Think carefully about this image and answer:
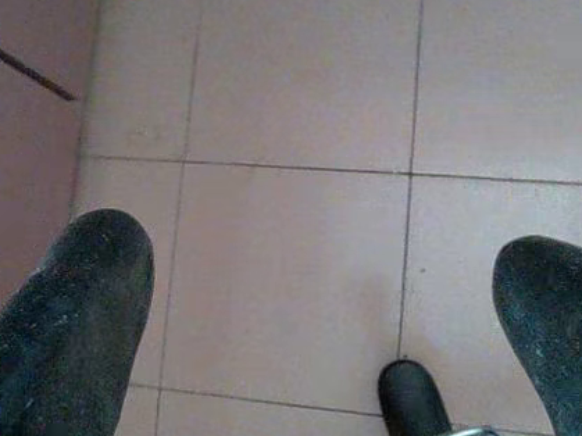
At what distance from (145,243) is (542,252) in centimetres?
6.9

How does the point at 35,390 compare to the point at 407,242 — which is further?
the point at 407,242

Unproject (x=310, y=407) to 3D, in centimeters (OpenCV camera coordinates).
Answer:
(2.4, 23.3, 67.8)

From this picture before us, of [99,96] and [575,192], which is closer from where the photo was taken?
[575,192]

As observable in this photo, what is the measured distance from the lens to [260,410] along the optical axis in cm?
68.6

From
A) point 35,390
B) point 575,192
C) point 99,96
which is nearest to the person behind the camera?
point 35,390

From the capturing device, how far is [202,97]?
750 millimetres

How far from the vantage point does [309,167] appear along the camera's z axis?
711mm

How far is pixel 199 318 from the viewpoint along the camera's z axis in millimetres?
713

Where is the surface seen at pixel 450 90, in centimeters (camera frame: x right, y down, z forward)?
(20.1, -16.0, 69.7)

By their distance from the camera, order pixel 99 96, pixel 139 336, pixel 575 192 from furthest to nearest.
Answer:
pixel 99 96 > pixel 575 192 > pixel 139 336

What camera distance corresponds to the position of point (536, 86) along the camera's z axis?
685mm

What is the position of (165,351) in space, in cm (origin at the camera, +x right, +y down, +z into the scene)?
(-16.1, 17.3, 71.5)

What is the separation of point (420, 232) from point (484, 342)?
0.492 feet

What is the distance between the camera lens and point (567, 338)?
0.08m

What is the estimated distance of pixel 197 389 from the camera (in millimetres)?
703

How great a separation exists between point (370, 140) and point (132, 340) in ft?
2.08

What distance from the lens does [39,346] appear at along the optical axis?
0.06 metres

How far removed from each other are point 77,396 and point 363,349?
0.63 meters

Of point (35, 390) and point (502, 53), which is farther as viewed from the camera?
point (502, 53)

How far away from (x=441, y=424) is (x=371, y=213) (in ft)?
0.84

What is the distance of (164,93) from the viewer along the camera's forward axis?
0.76 metres
